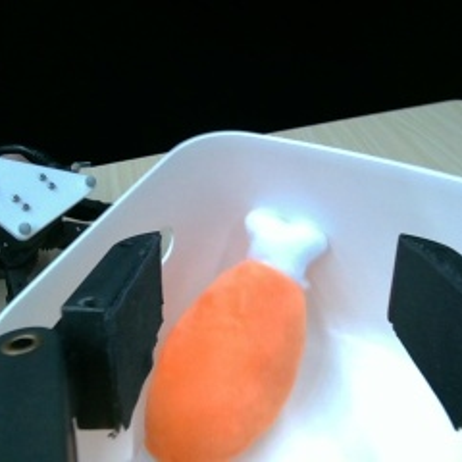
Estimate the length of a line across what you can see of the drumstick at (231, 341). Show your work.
Actual size ≈ 7.4 cm
Edges: (175, 325), (299, 360)
Size in the image = √((299 − 175)² + (360 − 325)²) = 129 px
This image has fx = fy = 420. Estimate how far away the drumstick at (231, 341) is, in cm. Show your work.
Distance = focal length × actual size / size in the image = 420 × 7.4 / 129 = 24.1 cm
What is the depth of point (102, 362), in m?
0.070
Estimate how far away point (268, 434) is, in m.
0.259
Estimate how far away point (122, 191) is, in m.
0.445
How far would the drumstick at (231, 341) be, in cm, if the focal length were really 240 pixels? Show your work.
Distance = focal length × actual size / size in the image = 240 × 7.4 / 129 = 13.8 cm
